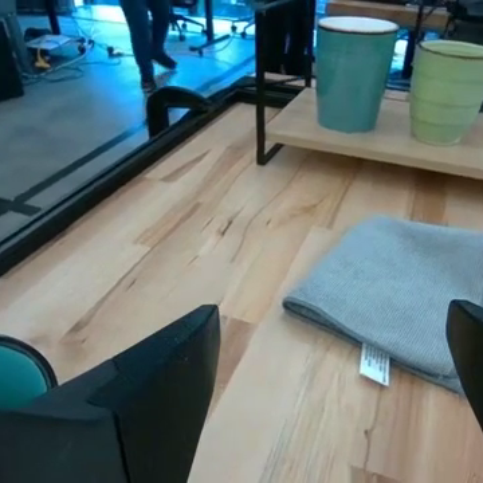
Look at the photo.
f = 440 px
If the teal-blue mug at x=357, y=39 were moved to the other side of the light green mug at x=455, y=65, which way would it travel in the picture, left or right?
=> Right
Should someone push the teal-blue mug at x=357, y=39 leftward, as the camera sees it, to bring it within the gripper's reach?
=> Yes
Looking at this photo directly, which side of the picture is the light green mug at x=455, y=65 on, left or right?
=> Right
